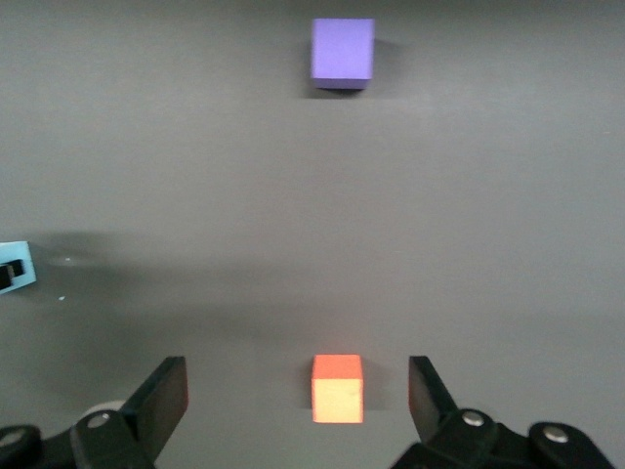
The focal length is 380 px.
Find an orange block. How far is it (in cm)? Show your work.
Position in the image: (338, 387)
Edges: (337, 355), (337, 423)
Size in pixels = 423 − 355 = 68 px
Actual size ≈ 8.5 cm
Depth = focal length × actual size / size in pixels = 380 × 8.5 / 68 = 47.5 cm
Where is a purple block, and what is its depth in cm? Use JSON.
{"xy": [344, 50], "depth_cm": 39.2}
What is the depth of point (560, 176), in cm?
46.0
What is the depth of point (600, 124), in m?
0.446
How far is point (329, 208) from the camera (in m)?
0.486
